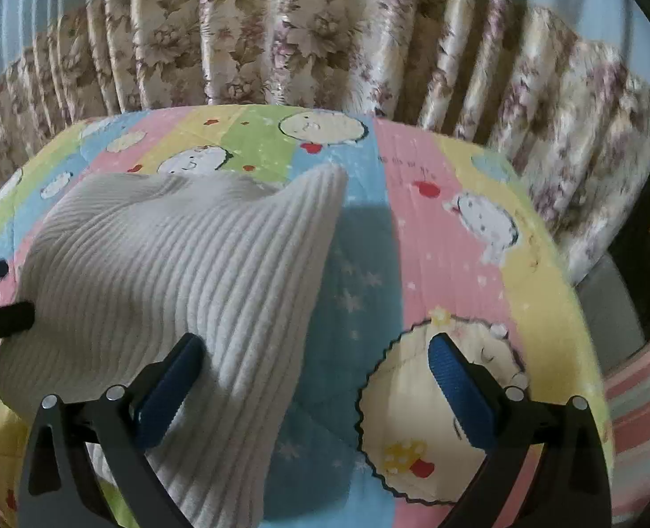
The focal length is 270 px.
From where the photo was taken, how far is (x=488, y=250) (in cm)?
25.8

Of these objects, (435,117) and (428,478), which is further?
(435,117)

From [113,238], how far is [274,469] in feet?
0.534

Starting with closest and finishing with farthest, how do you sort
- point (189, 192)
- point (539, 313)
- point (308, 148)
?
point (189, 192)
point (539, 313)
point (308, 148)

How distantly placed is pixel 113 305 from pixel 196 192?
0.111m

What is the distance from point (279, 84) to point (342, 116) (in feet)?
0.765

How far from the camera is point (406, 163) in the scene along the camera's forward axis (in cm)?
35.3

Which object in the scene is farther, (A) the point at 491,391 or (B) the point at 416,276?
(B) the point at 416,276

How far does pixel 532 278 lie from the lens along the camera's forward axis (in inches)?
9.41

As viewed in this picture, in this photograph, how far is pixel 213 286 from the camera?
0.117m

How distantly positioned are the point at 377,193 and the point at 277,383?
24.1 cm

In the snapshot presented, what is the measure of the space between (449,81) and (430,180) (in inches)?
14.27

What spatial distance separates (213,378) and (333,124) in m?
0.427

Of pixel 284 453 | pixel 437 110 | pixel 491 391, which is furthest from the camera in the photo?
pixel 437 110

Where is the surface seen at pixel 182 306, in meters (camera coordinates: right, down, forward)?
(-0.065, 0.020, 0.113)

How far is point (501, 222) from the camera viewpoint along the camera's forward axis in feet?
0.971

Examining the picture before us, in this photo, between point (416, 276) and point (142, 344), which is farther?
point (416, 276)

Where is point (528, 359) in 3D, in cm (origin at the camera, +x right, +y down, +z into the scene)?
(17.5, 8.2, 17.7)

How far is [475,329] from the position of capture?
194 mm

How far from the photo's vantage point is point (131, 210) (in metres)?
0.148

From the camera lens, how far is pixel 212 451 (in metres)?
0.081

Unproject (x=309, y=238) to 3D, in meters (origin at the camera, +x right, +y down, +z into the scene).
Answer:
(-0.008, -0.014, 0.150)

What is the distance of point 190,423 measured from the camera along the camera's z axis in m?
0.084
